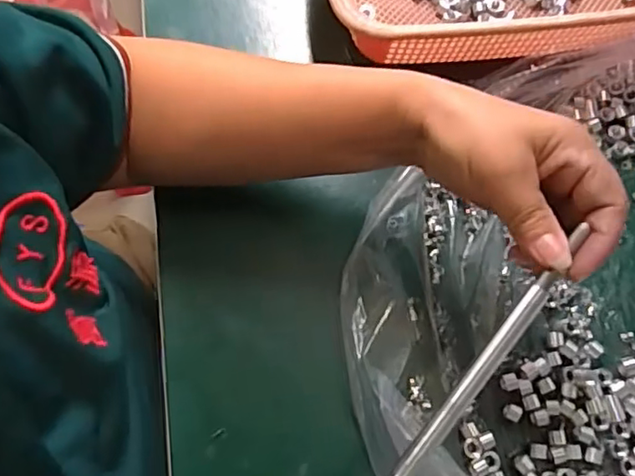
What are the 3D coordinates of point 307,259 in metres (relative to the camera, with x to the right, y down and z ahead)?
(-0.006, 0.014, 0.421)

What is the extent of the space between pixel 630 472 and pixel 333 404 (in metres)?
0.192

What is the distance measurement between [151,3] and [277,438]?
1.135 ft

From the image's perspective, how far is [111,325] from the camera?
0.265 m

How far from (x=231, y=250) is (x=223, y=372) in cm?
8.5

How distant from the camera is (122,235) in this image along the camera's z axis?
0.548 metres

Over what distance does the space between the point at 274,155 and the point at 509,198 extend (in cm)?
14.2

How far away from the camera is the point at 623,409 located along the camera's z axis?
386 millimetres

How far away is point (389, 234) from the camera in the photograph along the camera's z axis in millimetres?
418

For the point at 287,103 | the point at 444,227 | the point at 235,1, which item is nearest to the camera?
the point at 287,103

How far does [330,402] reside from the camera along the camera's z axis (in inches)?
15.45

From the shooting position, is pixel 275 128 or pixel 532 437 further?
pixel 532 437

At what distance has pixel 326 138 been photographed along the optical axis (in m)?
0.346

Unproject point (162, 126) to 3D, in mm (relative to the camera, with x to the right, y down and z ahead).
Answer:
(-92, -67, 357)

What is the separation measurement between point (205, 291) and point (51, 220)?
6.99 inches

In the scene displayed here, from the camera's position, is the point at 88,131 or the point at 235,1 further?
the point at 235,1

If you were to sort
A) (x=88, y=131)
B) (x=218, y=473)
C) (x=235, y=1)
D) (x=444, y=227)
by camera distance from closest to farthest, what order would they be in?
1. (x=88, y=131)
2. (x=218, y=473)
3. (x=444, y=227)
4. (x=235, y=1)

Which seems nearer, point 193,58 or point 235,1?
point 193,58

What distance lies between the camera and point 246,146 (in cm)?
35.7

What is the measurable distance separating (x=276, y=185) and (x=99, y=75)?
15.9 centimetres

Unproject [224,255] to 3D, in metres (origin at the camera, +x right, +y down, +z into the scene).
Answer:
(-0.065, 0.011, 0.423)

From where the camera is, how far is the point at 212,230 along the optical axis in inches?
16.90

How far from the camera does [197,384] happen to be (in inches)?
15.57
